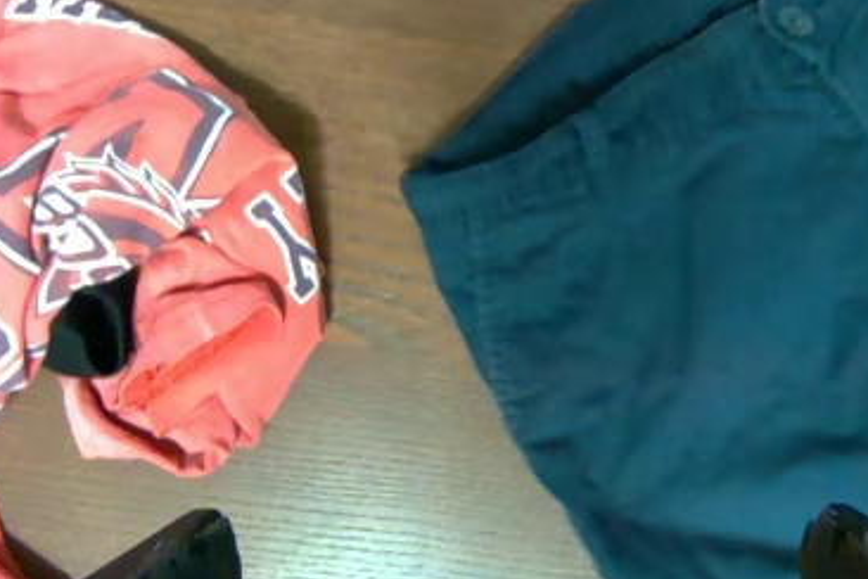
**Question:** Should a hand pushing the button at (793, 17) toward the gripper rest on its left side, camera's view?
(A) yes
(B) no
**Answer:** B

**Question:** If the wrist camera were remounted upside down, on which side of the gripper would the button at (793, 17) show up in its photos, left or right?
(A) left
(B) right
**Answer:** A

